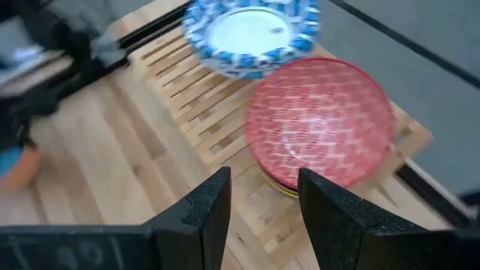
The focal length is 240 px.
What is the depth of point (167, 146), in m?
0.54
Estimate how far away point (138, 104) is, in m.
0.59
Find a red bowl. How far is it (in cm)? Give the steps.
Location: (320, 118)
Opposite edges: (246, 126), (394, 119)
Size in pixels = sqrt((394 - 246)**2 + (126 - 119)**2) = 148 px
Physical size ~ 11.8 cm
Distance from the camera = focal length * physical size / size in pixels = 240 * 11.8 / 148 = 19.1 cm
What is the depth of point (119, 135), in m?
0.56
